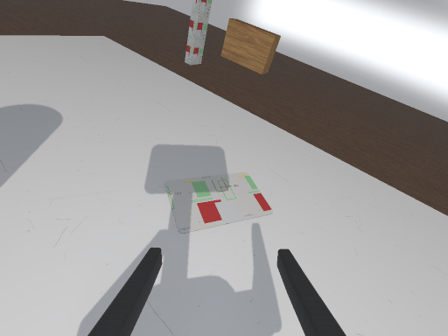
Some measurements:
Q: How far is the card from the fingertips, broken down into sideways, up-down and forward-back (inches)? Answer in a sentence.
A: The displacement from the fingertips to the card in the end-effector frame is 0.2 inches left, 0.2 inches up and 2.8 inches forward.
Q: Relative to my gripper, is the spot at (61,183) on the left or the right? Answer in a sentence.
A: For alignment with the spot at (61,183), the direction of travel is left.
Q: Distance, please: fingertips to the spot at (220,163). Use inches. Tell me briefly.
A: Distance from the fingertips to the spot at (220,163): 4.8 inches.
Q: How big is the sideways gap from the hand to the spot at (297,194), and which way (inches)? Answer in a sentence.
A: The left/right gap between the gripper fingers and the spot at (297,194) measures 3.1 inches right.
Q: Robot self-check: advance 2 inches in gripper direction; still short of the spot at (297,194)?
A: yes
Q: Robot self-check: advance 1.6 inches in gripper direction; still short of the spot at (61,183)?
A: yes
